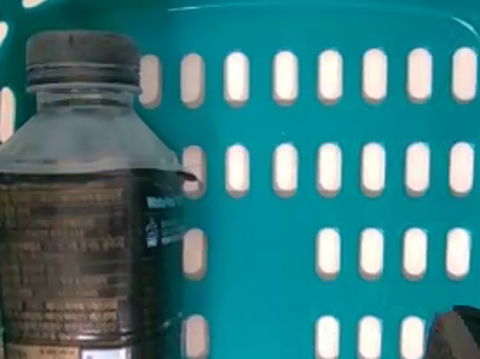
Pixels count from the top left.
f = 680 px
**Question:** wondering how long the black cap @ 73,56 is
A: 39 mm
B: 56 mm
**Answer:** A

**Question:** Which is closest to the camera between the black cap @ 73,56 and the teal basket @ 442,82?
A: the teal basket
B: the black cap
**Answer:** B

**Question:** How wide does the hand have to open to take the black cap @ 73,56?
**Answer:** 17 mm

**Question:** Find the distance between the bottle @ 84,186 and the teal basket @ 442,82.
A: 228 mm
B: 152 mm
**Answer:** B

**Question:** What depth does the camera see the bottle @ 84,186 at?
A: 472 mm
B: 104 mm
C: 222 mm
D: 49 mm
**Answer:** C

